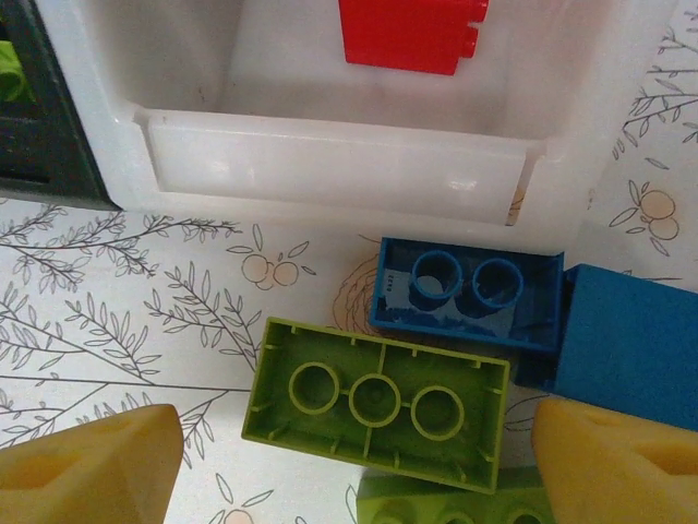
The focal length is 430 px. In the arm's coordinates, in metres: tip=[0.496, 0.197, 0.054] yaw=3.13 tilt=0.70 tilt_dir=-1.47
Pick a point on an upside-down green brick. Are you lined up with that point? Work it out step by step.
Upside-down green brick: pixel (376, 399)
Going straight down, the gripper lands at: (362, 417)
Gap right in the image: about 0.003 m
Gap up in the image: about 0.004 m
Image right, in the arm's axes = (cos(yaw), sin(yaw)) = (cos(3.13), sin(3.13)) = (-1.000, 0.012)
Image up, in the arm's axes = (-sin(yaw), cos(yaw)) = (-0.012, -1.000)
Move = gap right * image right + gap up * image up = 0.003 * (-1.000, 0.012) + 0.004 * (-0.012, -1.000) = (-0.003, -0.004) m
New position = tip + move = (0.496, 0.197) + (-0.003, -0.004) = (0.493, 0.193) m
Distance to move = sqrt((-0.003)^2 + (-0.004)^2) = 0.005 m
Lined up (within 0.02 m)? 0.005 < 0.02, so yes
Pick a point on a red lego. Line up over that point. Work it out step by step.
Red lego: pixel (413, 34)
Going straight down, the gripper lands at: (362, 417)
Gap right in the image: about 0.018 m
Gap up in the image: about 0.110 m
Image right, in the arm's axes = (cos(yaw), sin(yaw)) = (cos(3.13), sin(3.13)) = (-1.000, 0.012)
Image up, in the arm's axes = (-sin(yaw), cos(yaw)) = (-0.012, -1.000)
Move = gap right * image right + gap up * image up = 0.018 * (-1.000, 0.012) + 0.110 * (-0.012, -1.000) = (-0.019, -0.110) m
New position = tip + move = (0.496, 0.197) + (-0.019, -0.110) = (0.477, 0.087) m
Distance to move = sqrt((-0.019)^2 + (-0.110)^2) = 0.112 m
Lined up before the move (within 0.02 m)? 0.112 >= 0.02, so no
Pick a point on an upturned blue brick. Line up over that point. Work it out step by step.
Upturned blue brick: pixel (469, 296)
Going straight down, the gripper lands at: (362, 417)
Gap right in the image: about 0.029 m
Gap up in the image: about 0.030 m
Image right, in the arm's axes = (cos(yaw), sin(yaw)) = (cos(3.13), sin(3.13)) = (-1.000, 0.012)
Image up, in the arm's axes = (-sin(yaw), cos(yaw)) = (-0.012, -1.000)
Move = gap right * image right + gap up * image up = 0.029 * (-1.000, 0.012) + 0.030 * (-0.012, -1.000) = (-0.029, -0.030) m
New position = tip + move = (0.496, 0.197) + (-0.029, -0.030) = (0.467, 0.167) m
Distance to move = sqrt((-0.029)^2 + (-0.030)^2) = 0.042 m
Lined up before the move (within 0.02 m)? 0.042 >= 0.02, so no
